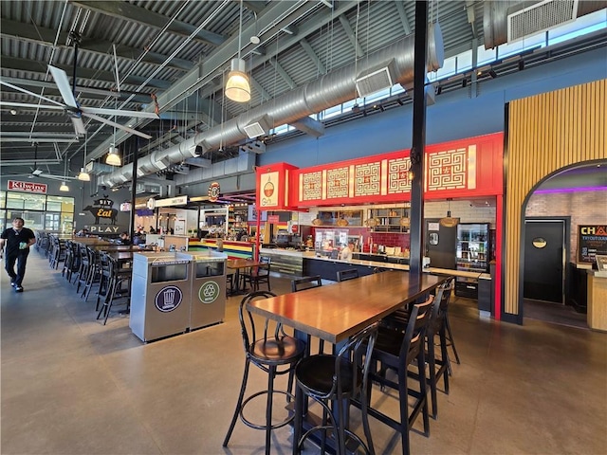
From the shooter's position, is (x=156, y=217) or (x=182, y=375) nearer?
(x=182, y=375)

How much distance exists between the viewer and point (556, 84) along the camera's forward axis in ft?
16.7

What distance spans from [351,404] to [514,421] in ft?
4.48

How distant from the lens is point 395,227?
8.84 meters

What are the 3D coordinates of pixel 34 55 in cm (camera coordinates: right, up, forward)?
(-518, 331, 493)

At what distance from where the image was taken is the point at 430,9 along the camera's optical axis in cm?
432

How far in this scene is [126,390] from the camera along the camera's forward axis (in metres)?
2.33

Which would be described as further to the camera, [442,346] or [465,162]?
[465,162]

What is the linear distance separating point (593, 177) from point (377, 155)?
14.7ft

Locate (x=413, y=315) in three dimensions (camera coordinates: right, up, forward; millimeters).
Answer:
(691, -549, 1602)

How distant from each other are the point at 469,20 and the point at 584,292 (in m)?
5.84

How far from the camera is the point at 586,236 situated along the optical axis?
563cm

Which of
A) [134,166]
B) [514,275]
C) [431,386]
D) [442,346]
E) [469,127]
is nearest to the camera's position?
[431,386]

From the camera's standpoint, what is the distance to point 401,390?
1.69 metres

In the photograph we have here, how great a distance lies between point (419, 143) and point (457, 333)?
9.73ft

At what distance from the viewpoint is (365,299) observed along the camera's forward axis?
2025mm

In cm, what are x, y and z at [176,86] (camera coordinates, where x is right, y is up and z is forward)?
(-281, 312, 568)

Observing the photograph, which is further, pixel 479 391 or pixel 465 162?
pixel 465 162

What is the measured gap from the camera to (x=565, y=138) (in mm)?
4234

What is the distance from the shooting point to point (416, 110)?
345cm

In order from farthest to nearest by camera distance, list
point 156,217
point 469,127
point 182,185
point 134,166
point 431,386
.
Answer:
point 156,217 > point 182,185 > point 134,166 > point 469,127 > point 431,386

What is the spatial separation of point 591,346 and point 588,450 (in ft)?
8.64

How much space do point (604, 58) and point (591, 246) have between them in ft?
12.2
